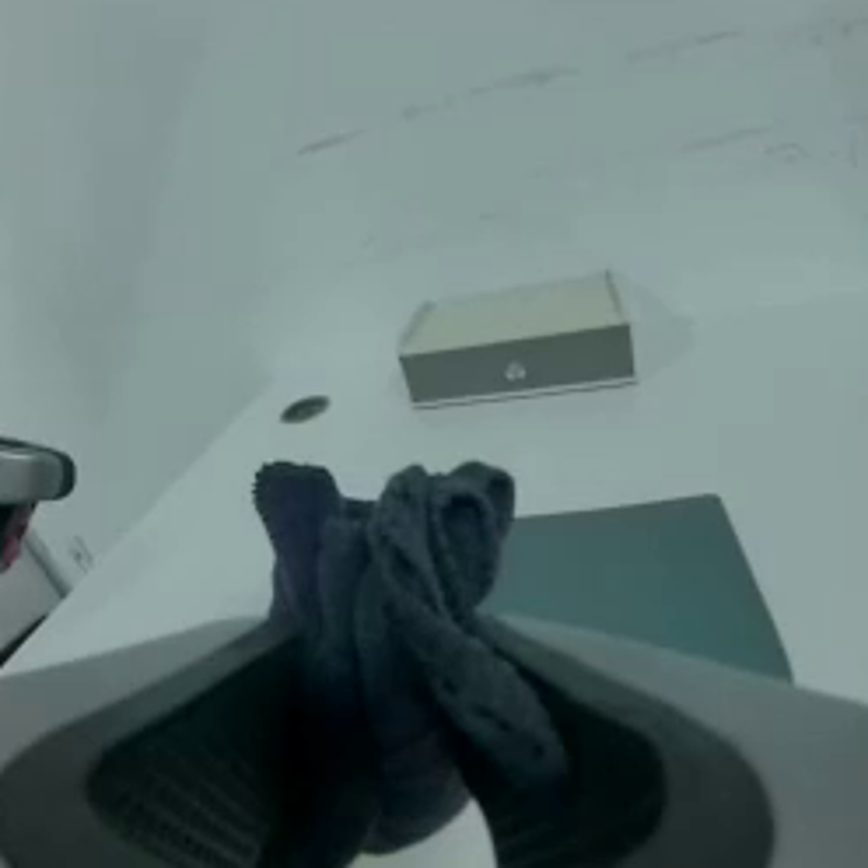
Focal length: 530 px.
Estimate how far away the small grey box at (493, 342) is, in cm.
50.9
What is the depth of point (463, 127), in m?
0.54
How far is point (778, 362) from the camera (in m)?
0.43
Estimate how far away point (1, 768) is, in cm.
4.6
